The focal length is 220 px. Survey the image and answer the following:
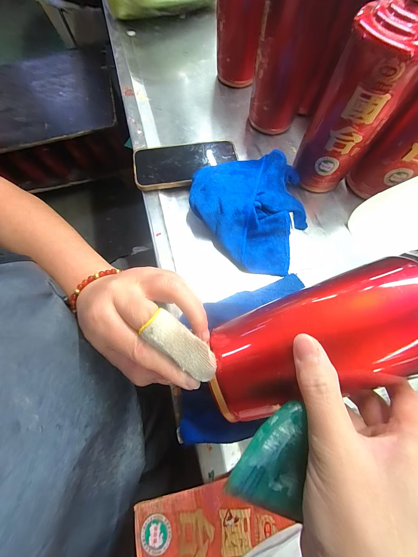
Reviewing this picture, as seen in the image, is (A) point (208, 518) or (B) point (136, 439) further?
(B) point (136, 439)

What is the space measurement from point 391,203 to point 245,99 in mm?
306

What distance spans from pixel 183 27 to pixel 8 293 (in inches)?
25.73

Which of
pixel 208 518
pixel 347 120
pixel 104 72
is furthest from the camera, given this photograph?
pixel 104 72

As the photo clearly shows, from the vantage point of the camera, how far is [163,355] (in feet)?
0.482

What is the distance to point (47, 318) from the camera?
0.600ft

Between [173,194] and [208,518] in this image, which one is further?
[173,194]

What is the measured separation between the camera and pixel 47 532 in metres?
0.144

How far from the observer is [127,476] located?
0.220m

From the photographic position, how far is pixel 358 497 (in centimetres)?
9.7

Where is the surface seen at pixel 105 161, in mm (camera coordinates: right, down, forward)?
(-485, -556, 1011)

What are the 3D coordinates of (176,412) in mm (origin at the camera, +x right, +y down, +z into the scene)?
(-32, 134, 221)

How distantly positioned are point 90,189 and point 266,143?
1.055 meters

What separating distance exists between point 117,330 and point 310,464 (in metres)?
0.135

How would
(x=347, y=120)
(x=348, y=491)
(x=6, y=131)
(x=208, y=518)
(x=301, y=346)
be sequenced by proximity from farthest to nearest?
(x=6, y=131), (x=347, y=120), (x=208, y=518), (x=301, y=346), (x=348, y=491)

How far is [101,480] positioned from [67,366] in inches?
4.63

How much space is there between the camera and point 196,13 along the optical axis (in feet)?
1.578

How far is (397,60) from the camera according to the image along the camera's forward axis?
0.168 metres

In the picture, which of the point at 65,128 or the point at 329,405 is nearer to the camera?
the point at 329,405

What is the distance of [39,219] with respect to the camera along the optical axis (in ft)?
0.828

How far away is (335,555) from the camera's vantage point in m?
0.093

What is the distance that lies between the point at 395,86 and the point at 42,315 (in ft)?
1.186

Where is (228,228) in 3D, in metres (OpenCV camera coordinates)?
(0.026, -0.065, 0.279)
